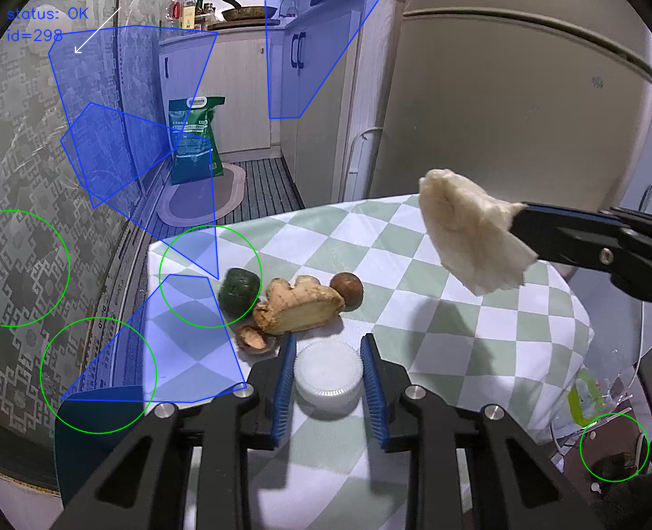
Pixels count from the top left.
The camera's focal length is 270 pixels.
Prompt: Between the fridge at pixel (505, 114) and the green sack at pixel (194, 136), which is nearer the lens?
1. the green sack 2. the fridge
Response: 2

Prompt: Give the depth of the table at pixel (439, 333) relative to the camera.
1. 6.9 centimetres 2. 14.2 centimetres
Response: 2

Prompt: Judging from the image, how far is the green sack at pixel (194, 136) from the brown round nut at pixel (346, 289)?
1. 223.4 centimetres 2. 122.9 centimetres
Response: 2

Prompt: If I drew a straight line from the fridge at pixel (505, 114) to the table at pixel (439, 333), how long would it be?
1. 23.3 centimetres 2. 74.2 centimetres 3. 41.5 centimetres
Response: 1

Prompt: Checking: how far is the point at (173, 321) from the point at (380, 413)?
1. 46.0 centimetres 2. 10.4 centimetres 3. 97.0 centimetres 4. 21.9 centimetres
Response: 2

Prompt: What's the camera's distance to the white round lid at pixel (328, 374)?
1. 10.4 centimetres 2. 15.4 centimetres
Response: 1

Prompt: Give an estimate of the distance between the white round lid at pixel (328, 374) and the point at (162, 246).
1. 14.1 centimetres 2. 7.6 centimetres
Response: 1

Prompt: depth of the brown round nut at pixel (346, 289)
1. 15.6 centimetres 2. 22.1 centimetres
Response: 1

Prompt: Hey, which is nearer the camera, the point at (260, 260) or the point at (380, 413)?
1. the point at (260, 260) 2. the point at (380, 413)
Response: 2

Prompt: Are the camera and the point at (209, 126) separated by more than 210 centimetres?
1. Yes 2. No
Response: 2

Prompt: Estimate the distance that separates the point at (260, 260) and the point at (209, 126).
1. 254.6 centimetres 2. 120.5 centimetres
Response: 2

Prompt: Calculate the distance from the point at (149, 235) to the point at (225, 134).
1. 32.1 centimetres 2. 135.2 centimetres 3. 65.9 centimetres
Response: 3

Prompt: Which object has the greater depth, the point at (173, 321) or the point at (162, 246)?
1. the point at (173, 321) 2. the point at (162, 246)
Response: 2

